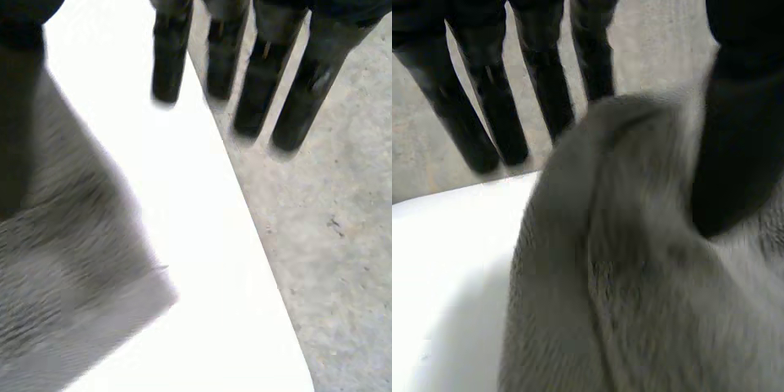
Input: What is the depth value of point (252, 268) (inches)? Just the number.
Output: 18.4
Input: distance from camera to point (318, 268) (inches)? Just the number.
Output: 19.4
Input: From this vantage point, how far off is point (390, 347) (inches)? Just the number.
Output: 18.4
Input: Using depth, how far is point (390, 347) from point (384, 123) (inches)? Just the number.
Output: 11.7
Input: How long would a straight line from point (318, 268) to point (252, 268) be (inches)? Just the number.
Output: 4.0
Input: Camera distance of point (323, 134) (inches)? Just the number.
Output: 18.5
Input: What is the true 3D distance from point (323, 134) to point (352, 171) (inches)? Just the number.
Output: 2.4
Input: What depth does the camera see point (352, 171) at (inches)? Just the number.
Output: 18.2
